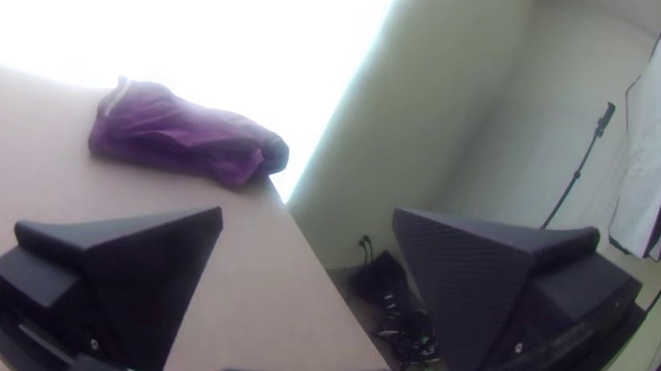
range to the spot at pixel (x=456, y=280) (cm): 7.0
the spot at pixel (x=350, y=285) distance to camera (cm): 144.0
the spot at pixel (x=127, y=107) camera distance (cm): 28.7
